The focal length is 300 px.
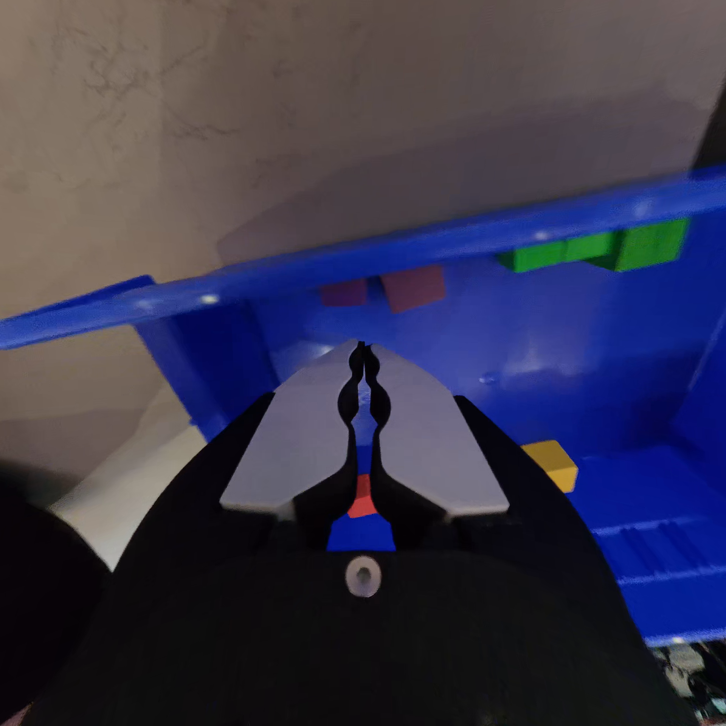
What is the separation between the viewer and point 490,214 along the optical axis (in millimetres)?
131

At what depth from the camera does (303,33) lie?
0.357 ft

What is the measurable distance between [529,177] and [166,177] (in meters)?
0.16

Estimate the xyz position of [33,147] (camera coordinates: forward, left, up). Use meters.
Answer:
(0.122, 0.132, 0.086)

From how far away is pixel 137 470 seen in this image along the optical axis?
0.22 meters

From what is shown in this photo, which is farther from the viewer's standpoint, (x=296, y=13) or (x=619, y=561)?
(x=619, y=561)

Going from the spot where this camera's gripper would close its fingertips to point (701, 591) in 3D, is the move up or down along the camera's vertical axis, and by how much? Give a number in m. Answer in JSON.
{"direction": "down", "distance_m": 0.129}

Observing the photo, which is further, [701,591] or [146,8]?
[701,591]

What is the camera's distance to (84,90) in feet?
0.37

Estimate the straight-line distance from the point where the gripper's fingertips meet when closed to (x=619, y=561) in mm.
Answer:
196

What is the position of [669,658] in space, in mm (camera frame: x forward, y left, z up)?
(2743, -2760, -2661)

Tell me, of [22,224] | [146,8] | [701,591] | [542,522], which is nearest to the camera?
[542,522]

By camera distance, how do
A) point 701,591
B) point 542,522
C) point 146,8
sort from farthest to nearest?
point 701,591
point 146,8
point 542,522

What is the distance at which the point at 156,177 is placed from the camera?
0.13 meters

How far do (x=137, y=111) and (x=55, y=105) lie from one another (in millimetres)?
30

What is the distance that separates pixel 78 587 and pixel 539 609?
0.29 meters

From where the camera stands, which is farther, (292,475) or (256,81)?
(256,81)

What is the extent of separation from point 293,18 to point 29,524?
0.32m

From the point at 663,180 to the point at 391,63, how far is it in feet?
0.41

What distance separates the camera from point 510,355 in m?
0.18

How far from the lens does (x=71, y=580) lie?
202 millimetres

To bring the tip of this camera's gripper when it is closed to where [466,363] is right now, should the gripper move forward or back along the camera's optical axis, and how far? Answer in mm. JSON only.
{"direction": "forward", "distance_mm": 38}

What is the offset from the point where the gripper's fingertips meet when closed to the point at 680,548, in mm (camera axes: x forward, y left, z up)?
(32, -183, -116)

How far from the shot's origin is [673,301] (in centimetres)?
16.6

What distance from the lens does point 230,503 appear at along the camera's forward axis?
6.5 cm

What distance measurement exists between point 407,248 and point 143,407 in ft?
0.67

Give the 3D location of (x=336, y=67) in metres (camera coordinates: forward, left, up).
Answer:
(0.114, 0.010, 0.110)
